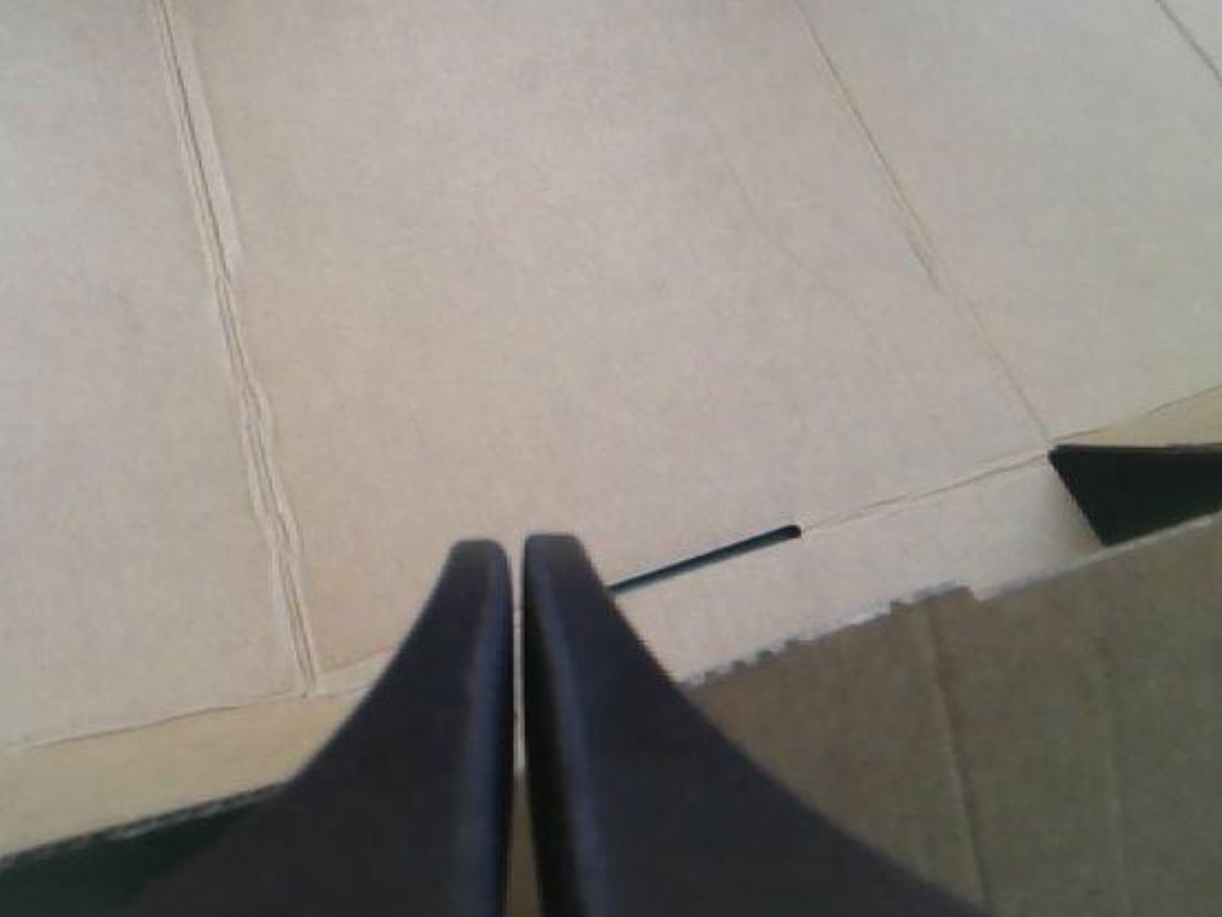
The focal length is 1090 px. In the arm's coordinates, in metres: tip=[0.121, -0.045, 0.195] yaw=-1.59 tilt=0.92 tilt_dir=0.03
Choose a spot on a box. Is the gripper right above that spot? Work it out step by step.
Box: pixel (536, 189)
Spot straight below the gripper: (560, 811)
Gap right in the picture ≈ 0.001 m
Gap up in the picture ≈ 0.168 m
Picture right, in the arm's axes = (cos(yaw), sin(yaw)) = (cos(-1.59), sin(-1.59)) = (-0.019, -1.000)
Picture up, in the arm's axes = (-sin(yaw), cos(yaw)) = (1.000, -0.019)
Move = gap right * picture right + gap up * picture up = 0.001 * (-0.019, -1.000) + 0.168 * (1.000, -0.019) = (0.168, -0.004) m
New position = tip + move = (0.121, -0.045) + (0.168, -0.004) = (0.289, -0.049) m
Length of the move = sqrt(0.168^2 + (-0.004)^2) = 0.168 m
Lined up (within 0.02 m)? 0.168 >= 0.02, so no
